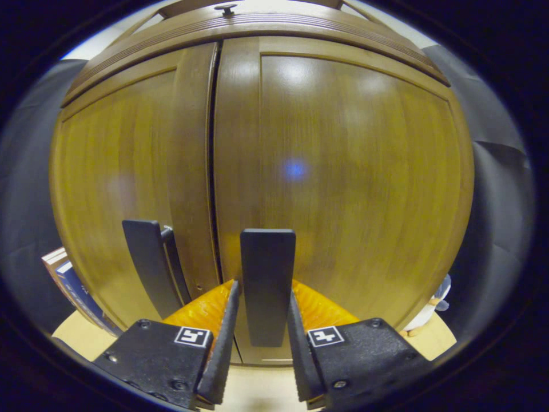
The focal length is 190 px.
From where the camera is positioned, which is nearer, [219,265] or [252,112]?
[252,112]

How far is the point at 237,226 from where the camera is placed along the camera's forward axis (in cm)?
12.4

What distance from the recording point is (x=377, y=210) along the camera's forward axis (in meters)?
0.121

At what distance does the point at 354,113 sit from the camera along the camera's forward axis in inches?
4.00

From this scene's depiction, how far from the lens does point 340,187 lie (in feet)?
0.383

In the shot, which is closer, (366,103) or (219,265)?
(366,103)

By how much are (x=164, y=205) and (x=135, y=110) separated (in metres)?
0.099

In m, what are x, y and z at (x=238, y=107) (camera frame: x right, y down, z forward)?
(-0.022, -0.073, 0.102)

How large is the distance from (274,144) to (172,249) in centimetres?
11.4

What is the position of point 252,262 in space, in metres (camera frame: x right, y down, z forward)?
(-0.013, 0.038, 0.104)

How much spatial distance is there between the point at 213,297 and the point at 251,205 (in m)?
0.075

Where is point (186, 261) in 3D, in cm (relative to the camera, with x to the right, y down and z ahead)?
(-7.2, 5.2, 13.1)

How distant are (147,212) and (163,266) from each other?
0.055 meters

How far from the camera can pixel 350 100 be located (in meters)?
0.099

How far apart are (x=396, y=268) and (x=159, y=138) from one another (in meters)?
0.239

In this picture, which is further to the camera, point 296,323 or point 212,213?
point 212,213

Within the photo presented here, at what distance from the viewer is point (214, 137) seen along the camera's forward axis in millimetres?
107

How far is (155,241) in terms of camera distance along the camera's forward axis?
0.093 metres

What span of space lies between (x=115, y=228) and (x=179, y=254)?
81mm

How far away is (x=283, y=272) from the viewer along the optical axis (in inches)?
4.14

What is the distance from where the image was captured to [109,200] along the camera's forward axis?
11.9 centimetres
